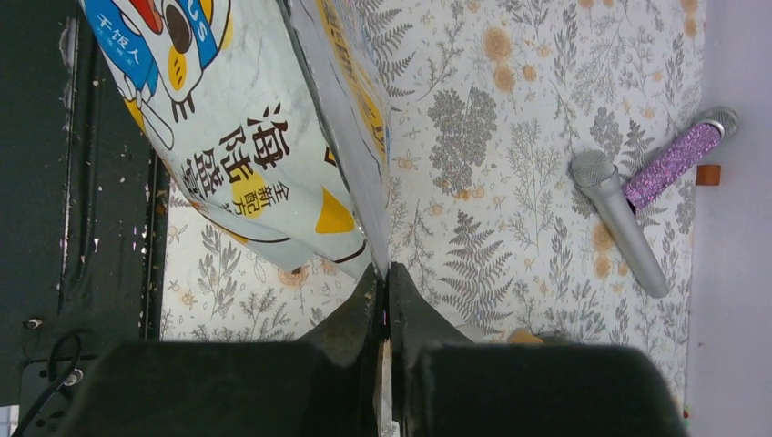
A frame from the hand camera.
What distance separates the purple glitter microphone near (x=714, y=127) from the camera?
~54.1cm

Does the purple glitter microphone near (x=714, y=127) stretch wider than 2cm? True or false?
True

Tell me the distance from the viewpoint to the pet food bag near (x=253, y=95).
~16.9cm

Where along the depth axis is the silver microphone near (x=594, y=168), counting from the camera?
~47.3cm

